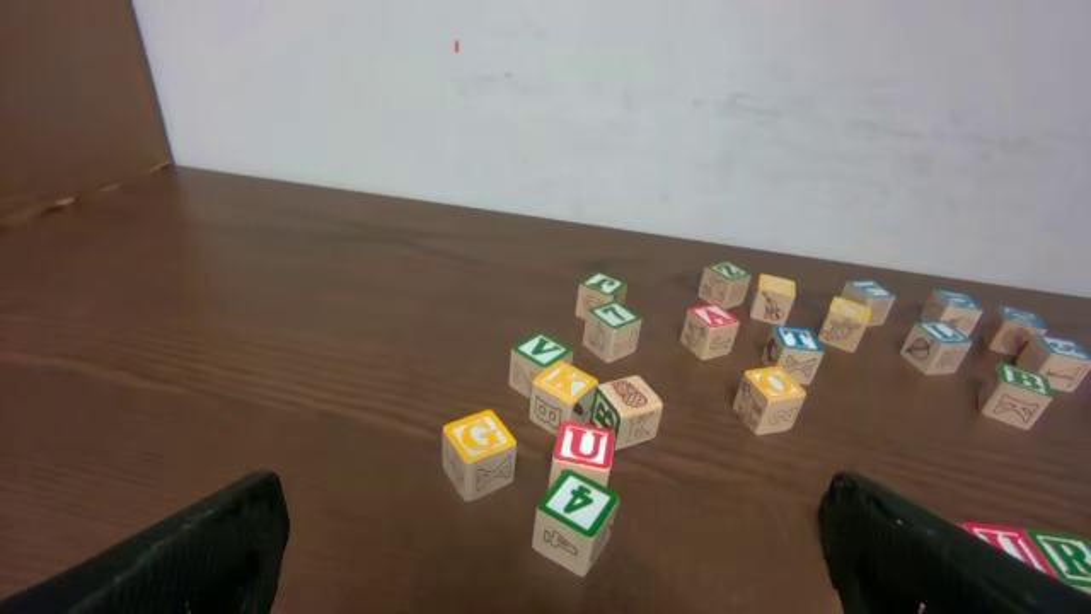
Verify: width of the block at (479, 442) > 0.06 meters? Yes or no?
No
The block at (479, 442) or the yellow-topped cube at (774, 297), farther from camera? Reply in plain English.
That would be the yellow-topped cube.
